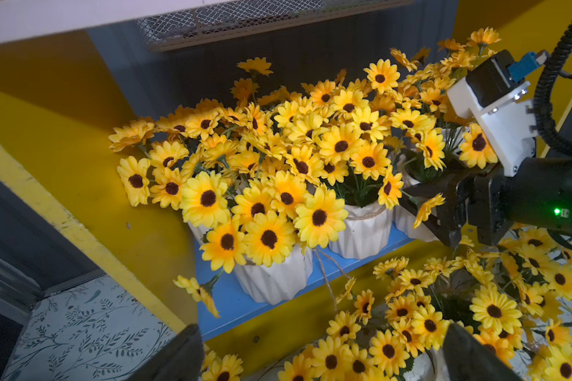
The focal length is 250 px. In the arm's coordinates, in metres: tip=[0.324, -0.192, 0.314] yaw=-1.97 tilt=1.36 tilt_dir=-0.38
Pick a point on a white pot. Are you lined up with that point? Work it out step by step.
White pot: at (403, 224)
Going straight down, the gripper lands: below the picture
Offset right in the picture ≈ 0.091 m
Offset up in the picture ≈ 0.176 m
Picture right, in the arm's axes = (cos(yaw), sin(yaw)) = (cos(-1.97), sin(-1.97)) = (-0.389, -0.921)
Picture up, in the arm's axes = (-sin(yaw), cos(yaw)) = (0.921, -0.389)
Move = offset right × picture right + offset up × picture up = 0.091 × (-0.389, -0.921) + 0.176 × (0.921, -0.389) = (0.127, -0.152) m
Target = tip + move = (0.324, -0.192) + (0.127, -0.152) = (0.451, -0.344) m
Length of the move = √(0.127² + (-0.152)²) = 0.198 m
Lined up (within 0.02 m)? 0.198 ≥ 0.02, so no
